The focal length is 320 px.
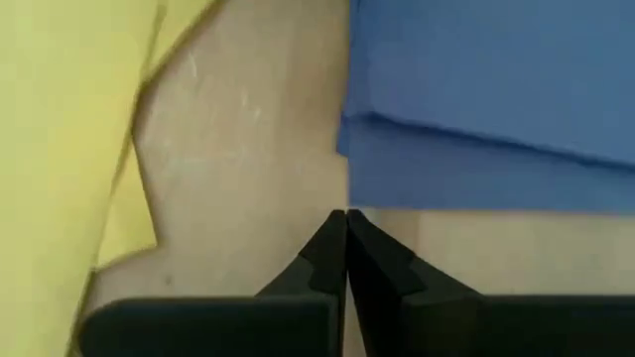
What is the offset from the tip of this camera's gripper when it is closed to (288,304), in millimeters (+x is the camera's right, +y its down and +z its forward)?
(-14, -5, -75)

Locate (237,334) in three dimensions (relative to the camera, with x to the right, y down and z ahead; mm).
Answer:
(-9, 17, 34)

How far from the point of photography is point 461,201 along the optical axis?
0.12 metres

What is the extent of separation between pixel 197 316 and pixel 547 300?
0.04 metres

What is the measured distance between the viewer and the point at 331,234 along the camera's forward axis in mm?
86

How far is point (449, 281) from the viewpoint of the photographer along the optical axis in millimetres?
63

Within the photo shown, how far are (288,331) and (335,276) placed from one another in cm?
3.1

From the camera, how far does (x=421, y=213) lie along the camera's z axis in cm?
11.6

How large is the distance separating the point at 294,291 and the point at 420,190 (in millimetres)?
74

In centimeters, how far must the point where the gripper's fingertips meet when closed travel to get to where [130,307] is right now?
8.2

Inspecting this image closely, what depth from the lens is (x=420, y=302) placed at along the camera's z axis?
2.08 inches

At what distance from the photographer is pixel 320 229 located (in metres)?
0.09

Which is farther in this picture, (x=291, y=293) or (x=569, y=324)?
(x=291, y=293)

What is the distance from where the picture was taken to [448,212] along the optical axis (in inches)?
4.55

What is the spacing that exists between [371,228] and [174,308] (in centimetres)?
6.5

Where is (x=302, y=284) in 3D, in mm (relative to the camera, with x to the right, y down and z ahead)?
(-3, 20, 61)

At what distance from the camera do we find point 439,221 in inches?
4.55

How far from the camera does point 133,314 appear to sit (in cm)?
3.3

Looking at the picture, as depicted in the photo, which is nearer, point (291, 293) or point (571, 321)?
point (571, 321)

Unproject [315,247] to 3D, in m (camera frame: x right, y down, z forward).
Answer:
(-0.001, 0.016, 0.078)

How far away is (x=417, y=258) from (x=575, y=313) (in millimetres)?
40
